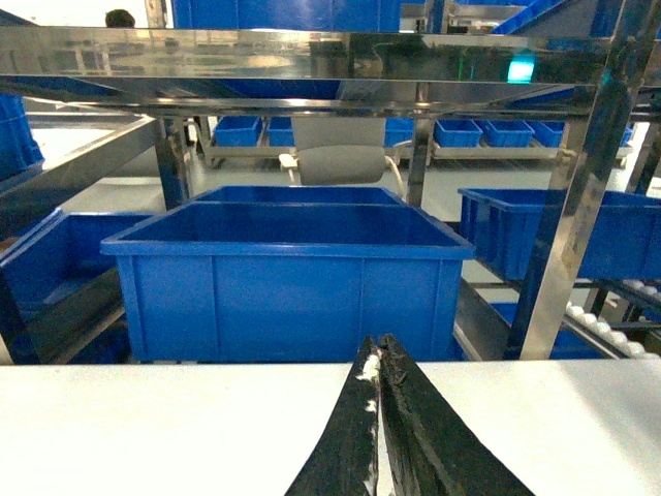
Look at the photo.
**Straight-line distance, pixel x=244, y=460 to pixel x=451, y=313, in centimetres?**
31.4 cm

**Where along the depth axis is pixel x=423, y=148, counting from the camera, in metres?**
The depth is 1.055 m.

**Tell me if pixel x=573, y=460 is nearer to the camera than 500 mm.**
Yes.

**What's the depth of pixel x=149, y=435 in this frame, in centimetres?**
Depth: 39.7 cm.

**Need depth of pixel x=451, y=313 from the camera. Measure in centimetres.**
Maybe 55.3 cm.

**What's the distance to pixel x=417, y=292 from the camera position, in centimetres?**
It's 53.8 cm away.

